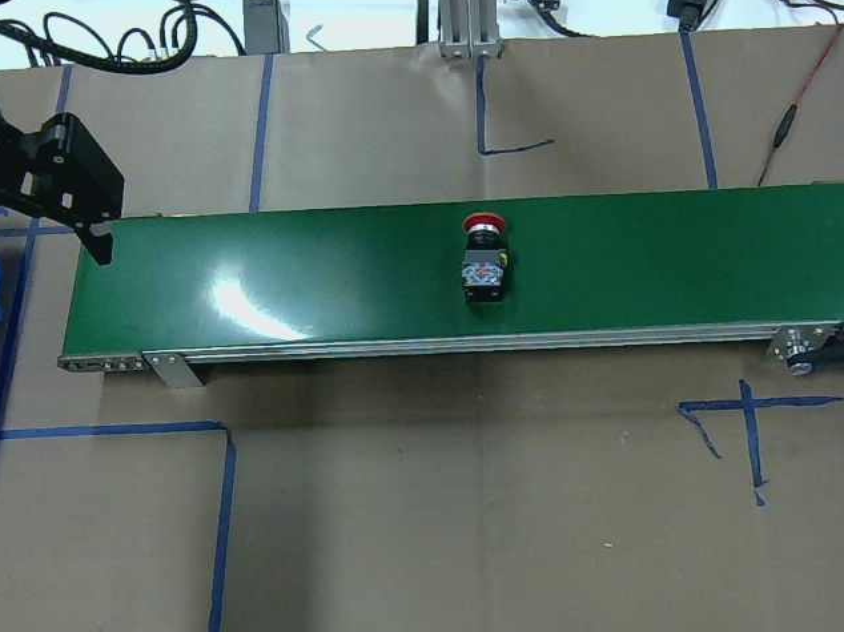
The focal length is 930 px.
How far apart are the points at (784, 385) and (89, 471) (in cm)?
66.2
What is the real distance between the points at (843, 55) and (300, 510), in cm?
77.8
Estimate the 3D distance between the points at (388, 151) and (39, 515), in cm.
52.2
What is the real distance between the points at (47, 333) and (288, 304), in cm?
27.4
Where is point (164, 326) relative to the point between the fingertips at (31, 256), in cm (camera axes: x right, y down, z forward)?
-1.1, 1.2, 28.9
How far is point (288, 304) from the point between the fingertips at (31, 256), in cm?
31.1
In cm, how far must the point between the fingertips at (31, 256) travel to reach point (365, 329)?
32.8
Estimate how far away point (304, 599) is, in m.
0.823
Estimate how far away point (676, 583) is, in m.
0.807
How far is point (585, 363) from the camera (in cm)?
90.1
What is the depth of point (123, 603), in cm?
82.9
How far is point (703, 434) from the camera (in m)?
0.866
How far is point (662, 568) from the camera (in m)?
0.813
